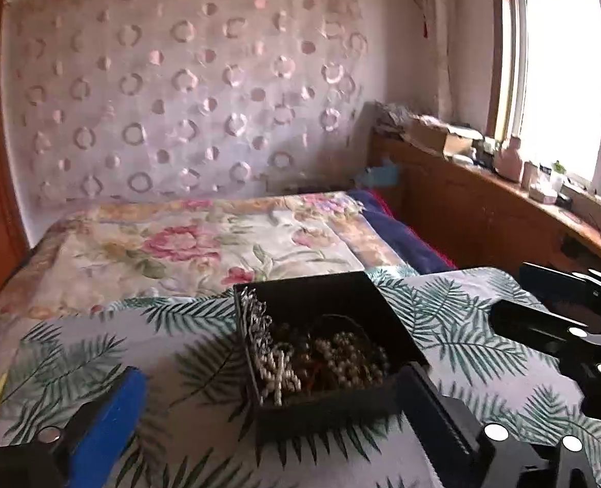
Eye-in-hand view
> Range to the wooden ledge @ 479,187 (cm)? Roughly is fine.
About 138 centimetres.
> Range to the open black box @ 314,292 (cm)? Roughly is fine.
About 29 centimetres.
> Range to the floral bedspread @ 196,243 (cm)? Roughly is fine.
About 102 centimetres.
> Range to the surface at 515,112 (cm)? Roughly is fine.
About 156 centimetres.
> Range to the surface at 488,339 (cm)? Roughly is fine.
About 31 centimetres.
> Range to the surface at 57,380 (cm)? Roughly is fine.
About 21 centimetres.
